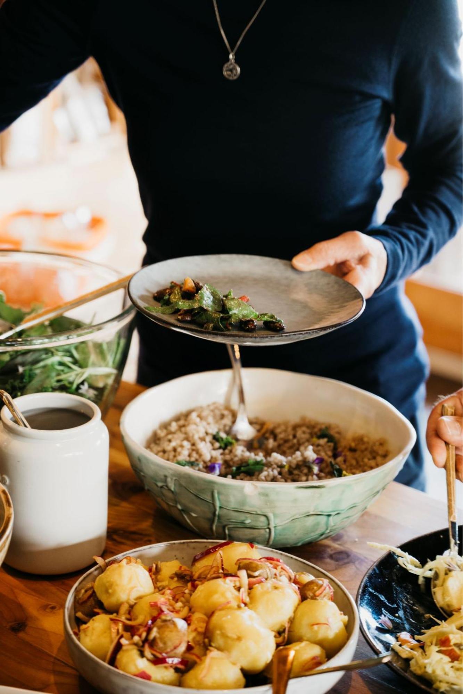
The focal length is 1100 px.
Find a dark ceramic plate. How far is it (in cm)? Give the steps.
Location: (263, 291)
Edges: (130, 281), (363, 306)
Size in the image = sqrt((363 - 130)^2 + (306 - 281)^2) = 234 px
True size: about 26.4 cm
Distance from the camera = focal length * true size / size in the image = 1100 * 26.4 / 234 = 124.1 cm
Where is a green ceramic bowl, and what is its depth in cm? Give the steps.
Location: (265, 499)
Edges: (129, 456), (404, 458)
Size in the image = sqrt((404 - 129)^2 + (458 - 456)^2) = 275 px
True size: about 27.9 cm
Distance from the camera = focal length * true size / size in the image = 1100 * 27.9 / 275 = 111.6 cm
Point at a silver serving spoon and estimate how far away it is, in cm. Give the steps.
Location: (449, 506)
Edges: (443, 615), (452, 406)
Size in the image = sqrt((452 - 443)^2 + (615 - 406)^2) = 209 px
True size: about 20.8 cm
Distance from the camera = focal length * true size / size in the image = 1100 * 20.8 / 209 = 109.5 cm
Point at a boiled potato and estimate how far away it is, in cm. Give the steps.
Location: (229, 555)
Edges: (193, 565), (256, 549)
Size in the image = sqrt((256 - 193)^2 + (565 - 549)^2) = 65 px
True size: about 5.9 cm
Distance from the camera = focal length * true size / size in the image = 1100 * 5.9 / 65 = 99.8 cm
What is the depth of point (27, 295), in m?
1.417
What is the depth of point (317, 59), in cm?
134.2
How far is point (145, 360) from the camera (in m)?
1.599
